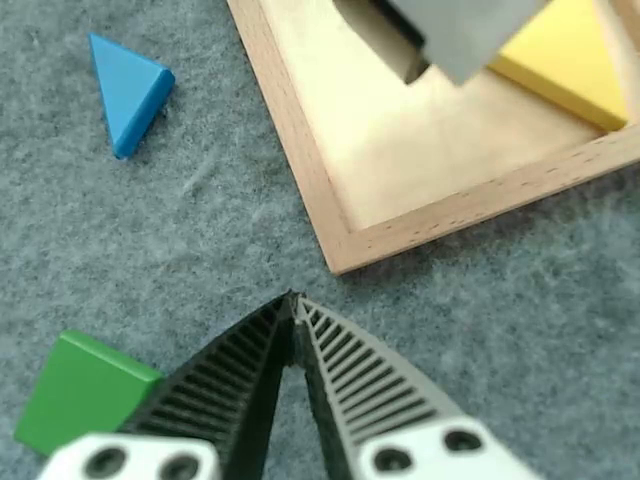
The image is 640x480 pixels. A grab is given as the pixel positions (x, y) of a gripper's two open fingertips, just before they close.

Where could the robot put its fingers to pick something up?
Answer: [[82, 113], [207, 67]]

